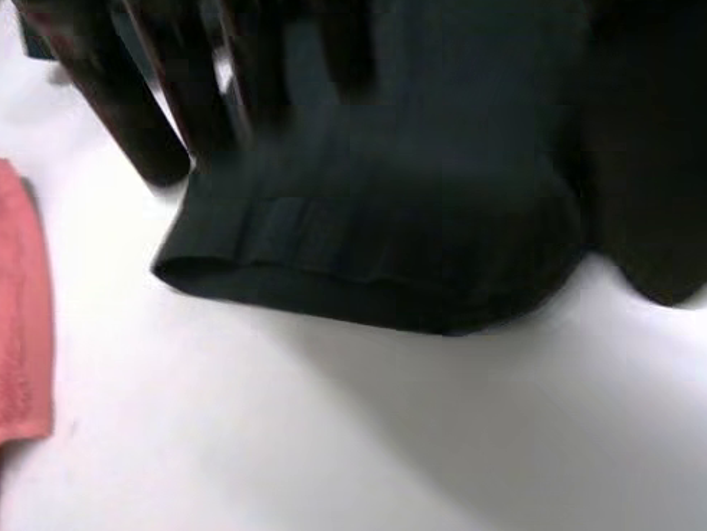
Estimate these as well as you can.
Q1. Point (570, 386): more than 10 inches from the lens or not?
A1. no

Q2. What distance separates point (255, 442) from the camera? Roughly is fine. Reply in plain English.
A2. Point (255, 442) lies at roughly 0.23 metres from the camera.

